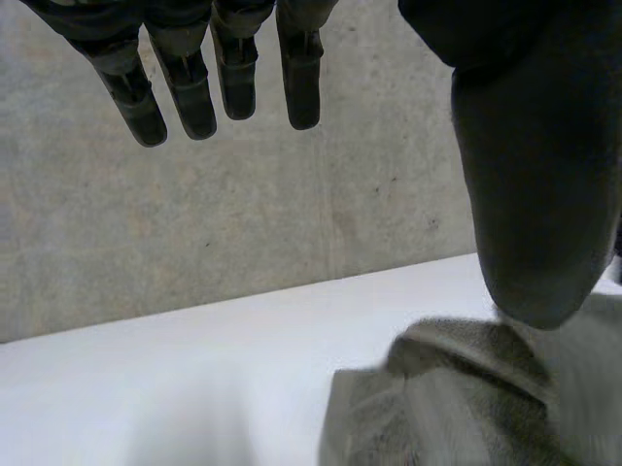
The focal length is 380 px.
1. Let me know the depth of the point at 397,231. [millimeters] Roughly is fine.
Somewhere near 720mm.
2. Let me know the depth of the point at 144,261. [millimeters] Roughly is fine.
Somewhere near 607mm.
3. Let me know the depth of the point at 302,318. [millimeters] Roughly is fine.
Somewhere near 535mm.
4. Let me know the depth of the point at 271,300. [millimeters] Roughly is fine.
Somewhere near 623mm.
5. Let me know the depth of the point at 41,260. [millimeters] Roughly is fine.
Somewhere near 568mm.
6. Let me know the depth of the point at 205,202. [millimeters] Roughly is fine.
Somewhere near 618mm.
